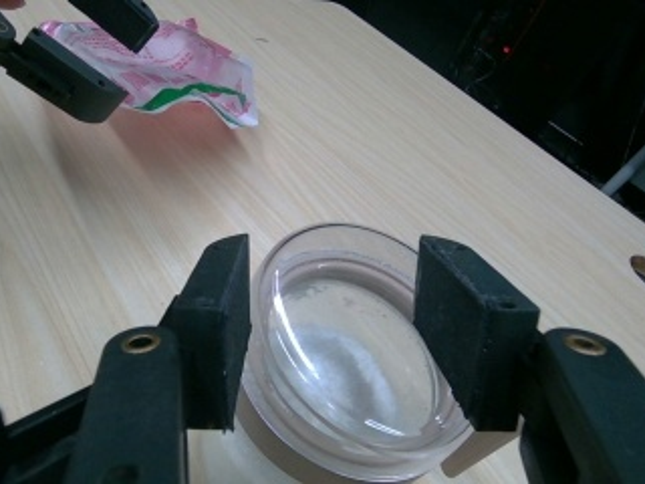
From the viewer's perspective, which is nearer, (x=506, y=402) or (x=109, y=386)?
(x=109, y=386)

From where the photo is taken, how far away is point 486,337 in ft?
0.246

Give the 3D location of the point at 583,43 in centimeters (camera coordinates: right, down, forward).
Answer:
(82.5, -63.0, 143.1)

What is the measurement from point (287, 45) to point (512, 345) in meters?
0.501

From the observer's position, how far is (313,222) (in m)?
0.313

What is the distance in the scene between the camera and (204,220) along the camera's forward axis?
0.281 m

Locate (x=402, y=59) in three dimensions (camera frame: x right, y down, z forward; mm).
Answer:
(105, -242, 586)

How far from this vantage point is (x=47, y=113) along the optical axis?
0.302 meters

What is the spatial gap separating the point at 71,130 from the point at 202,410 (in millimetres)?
294

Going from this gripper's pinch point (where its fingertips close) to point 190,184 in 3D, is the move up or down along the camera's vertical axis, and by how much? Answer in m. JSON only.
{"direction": "up", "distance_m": 0.046}

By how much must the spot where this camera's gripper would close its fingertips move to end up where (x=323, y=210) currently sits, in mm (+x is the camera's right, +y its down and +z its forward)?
(-2, -29, 212)

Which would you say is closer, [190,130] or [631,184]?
[190,130]

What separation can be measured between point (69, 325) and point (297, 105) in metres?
0.290

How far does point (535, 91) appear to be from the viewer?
164.8cm

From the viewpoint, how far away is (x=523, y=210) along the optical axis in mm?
415

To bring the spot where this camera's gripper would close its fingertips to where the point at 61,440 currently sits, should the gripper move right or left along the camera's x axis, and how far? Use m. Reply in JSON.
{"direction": "left", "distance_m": 0.039}

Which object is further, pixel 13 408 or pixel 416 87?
pixel 416 87

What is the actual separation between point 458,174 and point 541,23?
171.7 cm

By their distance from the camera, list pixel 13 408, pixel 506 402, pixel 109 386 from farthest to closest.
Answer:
pixel 13 408
pixel 506 402
pixel 109 386

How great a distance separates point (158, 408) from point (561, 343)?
0.059 metres

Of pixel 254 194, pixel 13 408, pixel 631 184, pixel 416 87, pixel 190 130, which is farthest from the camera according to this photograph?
pixel 631 184

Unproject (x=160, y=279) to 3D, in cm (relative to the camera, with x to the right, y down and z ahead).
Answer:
(-9.1, 2.1, 24.1)

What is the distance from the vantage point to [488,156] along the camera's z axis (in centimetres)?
46.9

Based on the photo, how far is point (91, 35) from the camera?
285 millimetres

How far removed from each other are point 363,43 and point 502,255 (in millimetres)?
364

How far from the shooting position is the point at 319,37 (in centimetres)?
55.0

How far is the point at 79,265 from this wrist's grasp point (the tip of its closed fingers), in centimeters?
17.8
